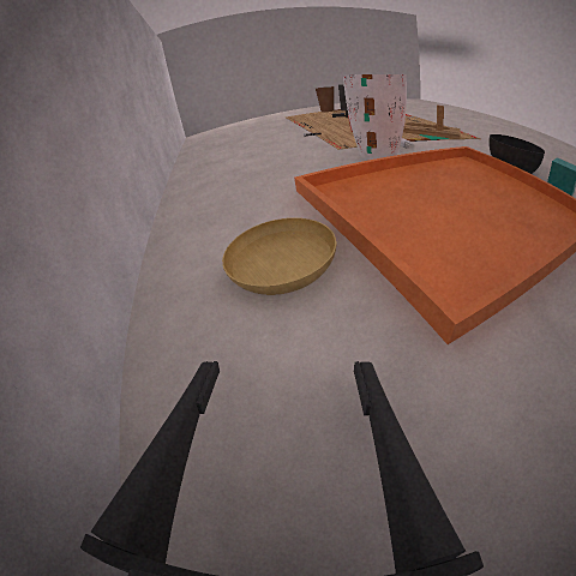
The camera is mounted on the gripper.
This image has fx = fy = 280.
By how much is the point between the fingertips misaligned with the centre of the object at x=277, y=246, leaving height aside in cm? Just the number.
11.7
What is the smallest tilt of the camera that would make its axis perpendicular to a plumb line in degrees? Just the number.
41
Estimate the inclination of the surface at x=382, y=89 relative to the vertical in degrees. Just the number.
1
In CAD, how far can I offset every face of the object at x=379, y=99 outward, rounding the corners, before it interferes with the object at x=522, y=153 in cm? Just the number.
15.3
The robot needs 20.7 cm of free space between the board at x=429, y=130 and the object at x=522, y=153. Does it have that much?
No.
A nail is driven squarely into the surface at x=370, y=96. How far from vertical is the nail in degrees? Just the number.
88
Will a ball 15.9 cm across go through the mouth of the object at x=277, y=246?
No.
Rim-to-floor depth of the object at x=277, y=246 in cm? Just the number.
1.1
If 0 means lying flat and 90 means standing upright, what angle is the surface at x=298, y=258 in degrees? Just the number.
0
